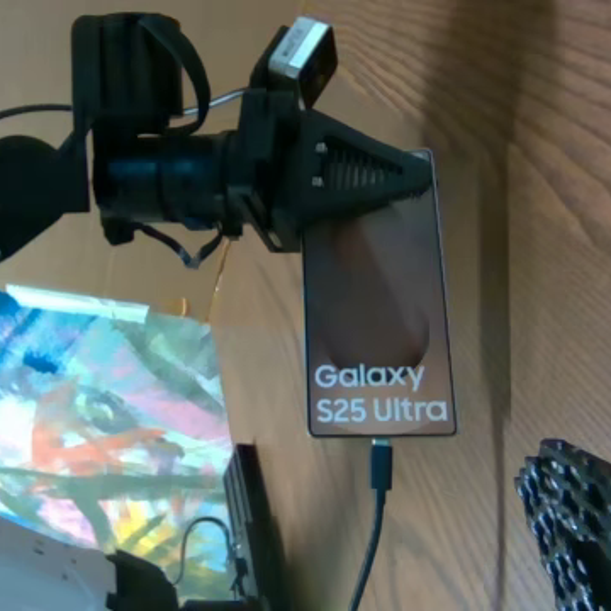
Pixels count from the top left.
Q: How far forward until the jaws are level with the phone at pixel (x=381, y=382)? Round it. Reply in plain English.
A: Roughly 17 cm ahead of the tips.
Q: sideways offset the phone vs gripper
Round it. Reply in plain English.
A: For the phone: 7 cm to the right.
